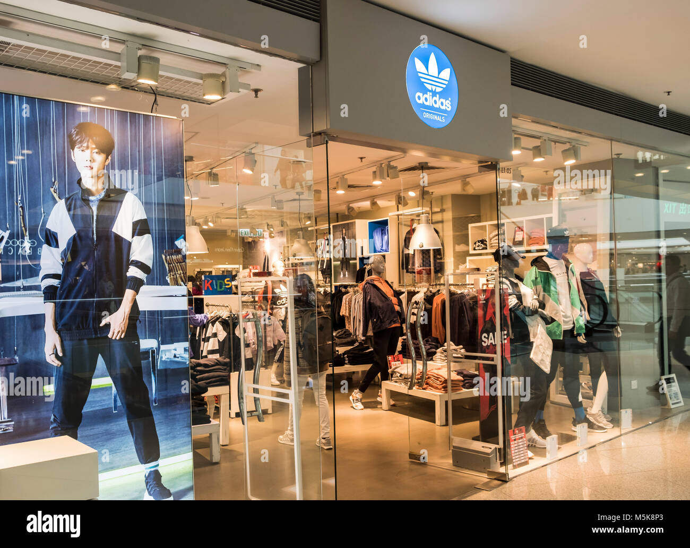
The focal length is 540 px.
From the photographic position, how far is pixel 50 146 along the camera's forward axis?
255cm

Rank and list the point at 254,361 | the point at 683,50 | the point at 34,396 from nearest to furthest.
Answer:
1. the point at 34,396
2. the point at 254,361
3. the point at 683,50

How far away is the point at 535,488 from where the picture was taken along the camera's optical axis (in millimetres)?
4039

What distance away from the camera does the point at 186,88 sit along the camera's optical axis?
3006 mm

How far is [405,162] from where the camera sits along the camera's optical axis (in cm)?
434

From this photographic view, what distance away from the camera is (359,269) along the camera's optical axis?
9164 mm

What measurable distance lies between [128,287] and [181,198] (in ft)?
1.81

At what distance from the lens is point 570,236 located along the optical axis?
527 cm

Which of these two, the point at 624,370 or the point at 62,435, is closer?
the point at 62,435

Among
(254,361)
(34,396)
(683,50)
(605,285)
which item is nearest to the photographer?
(34,396)

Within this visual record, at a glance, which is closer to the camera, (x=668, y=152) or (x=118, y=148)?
(x=118, y=148)

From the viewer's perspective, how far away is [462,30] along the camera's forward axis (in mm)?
4012

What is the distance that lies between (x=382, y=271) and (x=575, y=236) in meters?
2.19

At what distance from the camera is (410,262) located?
15.5 ft

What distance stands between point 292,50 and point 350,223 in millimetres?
5671

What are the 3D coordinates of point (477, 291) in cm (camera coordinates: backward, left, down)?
(-453, -111, 15)

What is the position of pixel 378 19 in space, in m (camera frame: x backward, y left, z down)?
(-3.54, -0.22, -1.66)

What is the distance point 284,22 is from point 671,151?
17.7ft

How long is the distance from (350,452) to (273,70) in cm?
342

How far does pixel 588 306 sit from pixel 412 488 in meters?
2.69

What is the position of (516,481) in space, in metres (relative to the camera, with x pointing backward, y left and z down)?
(-4.21, -1.33, 1.62)

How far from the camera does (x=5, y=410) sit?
2.39 metres

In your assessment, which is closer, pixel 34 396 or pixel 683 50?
pixel 34 396
